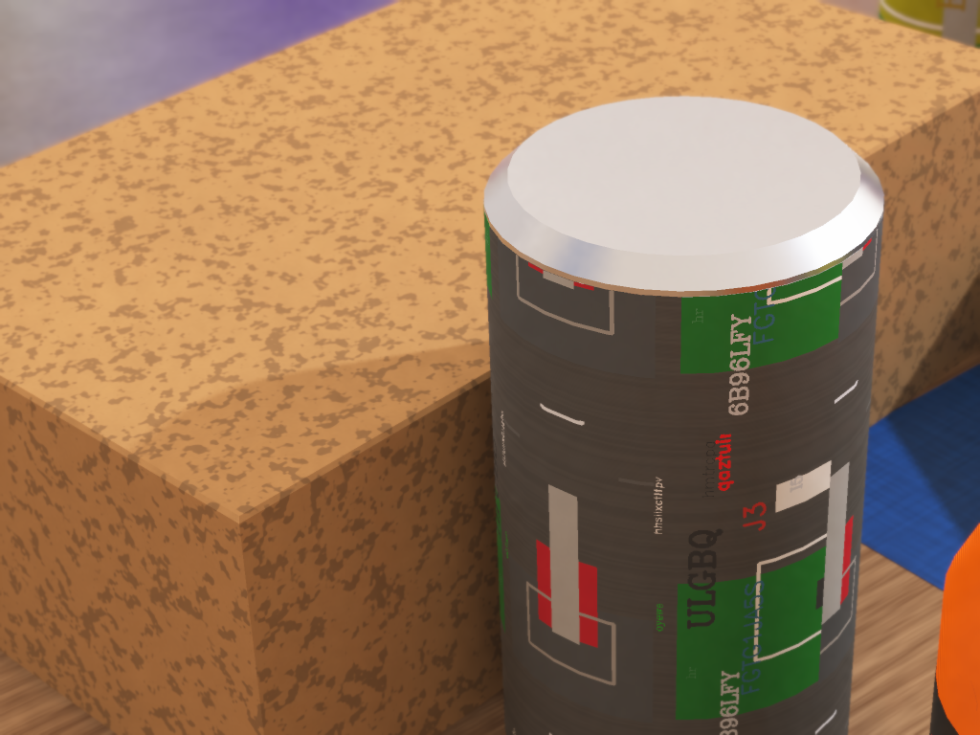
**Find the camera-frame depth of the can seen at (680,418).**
It's about 13.6 in away.

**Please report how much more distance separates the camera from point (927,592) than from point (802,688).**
by 2.9 in

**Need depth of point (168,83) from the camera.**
91.2 in or so.

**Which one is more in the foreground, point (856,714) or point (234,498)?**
The nearer one is point (234,498).

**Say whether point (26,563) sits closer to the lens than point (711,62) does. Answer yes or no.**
Yes

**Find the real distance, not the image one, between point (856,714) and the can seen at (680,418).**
Estimated: 4.3 in.

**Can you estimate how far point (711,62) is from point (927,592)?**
Approximately 5.3 in.

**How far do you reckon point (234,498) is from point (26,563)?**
About 3.1 in, straight-line.

